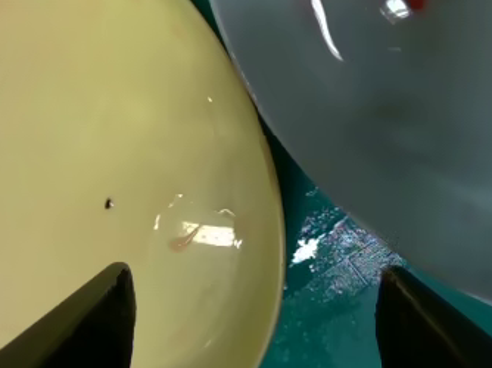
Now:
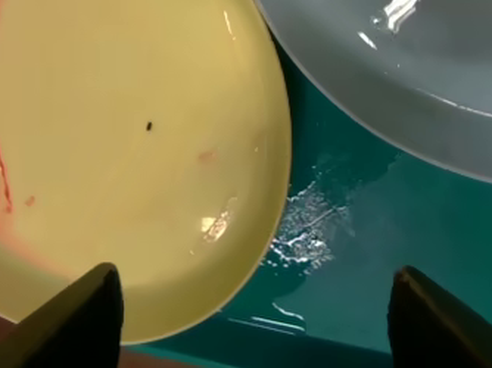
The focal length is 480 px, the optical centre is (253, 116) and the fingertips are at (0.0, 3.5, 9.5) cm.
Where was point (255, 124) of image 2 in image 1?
[240, 206]
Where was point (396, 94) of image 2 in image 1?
[426, 194]
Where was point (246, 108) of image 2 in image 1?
[230, 184]
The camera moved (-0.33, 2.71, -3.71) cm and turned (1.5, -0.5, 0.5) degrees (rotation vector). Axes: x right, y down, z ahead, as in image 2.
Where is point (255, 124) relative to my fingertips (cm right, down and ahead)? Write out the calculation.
Same point in image 1: (240, 206)
Lens distortion: small
Without the rotation = (240, 206) rotated by (-1.5, 0.5, -0.5) degrees = (245, 219)
Parallax in y = 219 − 124 = 95 px
Pixels from centre = 219 − 116 = 103 px
Depth = (focal length × move down − pixels from centre × move ahead) ÷ parallax = (480 × 2.71 − 103 × (-3.71)) ÷ 95 = (1300.8 − (-382.13)) ÷ 95 = 1682.93 ÷ 95 = 17.7 cm
Right of the camera = (x − centre x) × depth ÷ focal length = (255 − 253) × 17.7 ÷ 480 = 0.1 cm
Down from the camera = (y − centre y) × depth ÷ focal length = (124 − 116) × 17.7 ÷ 480 = 0.3 cm
From the fingertips = (right, down, depth) − fingertips = (0.1, 0.3, 17.7) − (0.0, 3.5, 9.5) = (0.1, -3.2, 8.2) cm
Would closing now pinch that exact spot? no
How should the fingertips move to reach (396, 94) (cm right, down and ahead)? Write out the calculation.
Same point in image 1: (426, 194)
Lens distortion: small
Without the rotation = (426, 194) rotated by (-1.5, 0.5, -0.5) degrees = (432, 206)
Parallax in y = 206 − 94 = 112 px
Pixels from centre = 206 − 116 = 90 px
Depth = (focal length × move down − pixels from centre × move ahead) ÷ parallax = (480 × 2.71 − 90 × (-3.71)) ÷ 112 = (1300.8 − (-333.9)) ÷ 112 = 1634.7 ÷ 112 = 14.6 cm
Right of the camera = (x − centre x) × depth ÷ focal length = (396 − 253) × 14.6 ÷ 480 = 4.3 cm
Down from the camera = (y − centre y) × depth ÷ focal length = (94 − 116) × 14.6 ÷ 480 = -0.7 cm
From the fingertips = (right, down, depth) − fingertips = (4.3, -0.7, 14.6) − (0.0, 3.5, 9.5) = (4.3, -4.2, 5.1) cm
Would closing now pinch that exact spot? no
